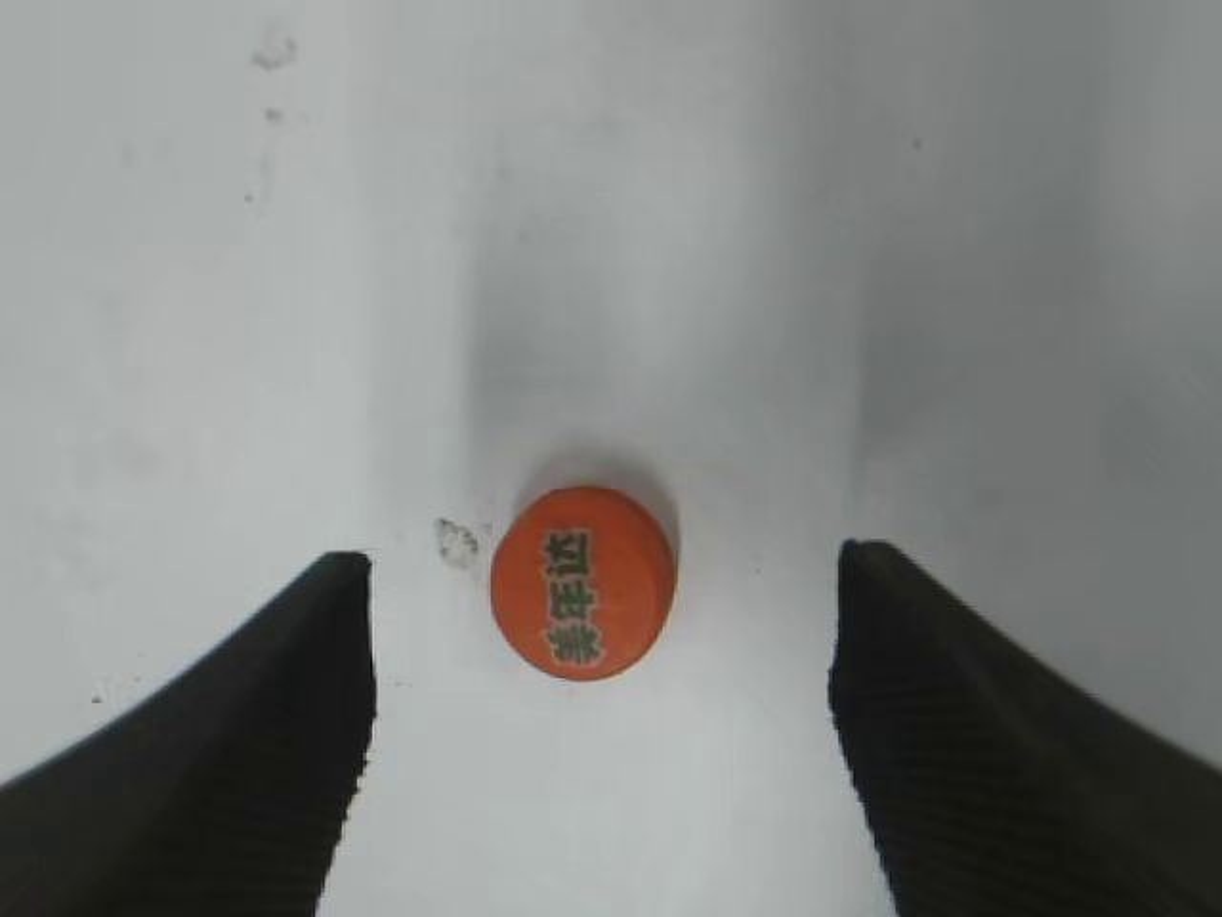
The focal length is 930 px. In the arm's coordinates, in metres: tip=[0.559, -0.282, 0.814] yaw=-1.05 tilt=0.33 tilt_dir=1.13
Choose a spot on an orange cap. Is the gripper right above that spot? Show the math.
Orange cap: pixel (583, 568)
Spot straight below the gripper: (630, 570)
Gap right in the picture ≈ -0.007 m
Gap up in the picture ≈ 0.000 m
Picture right, in the arm's axes = (cos(yaw), sin(yaw)) = (cos(-1.05), sin(-1.05)) = (0.498, -0.867)
Picture up, in the arm's axes = (-sin(yaw), cos(yaw)) = (0.867, 0.498)
Move = gap right × picture right + gap up × picture up = -0.007 × (0.498, -0.867) + 0.000 × (0.867, 0.498) = (-0.003, 0.006) m
New position = tip + move = (0.559, -0.282) + (-0.003, 0.006) = (0.556, -0.276) m
Distance to move = √((-0.003)² + 0.006²) = 0.007 m
Lined up (within 0.02 m)? 0.007 < 0.02, so yes
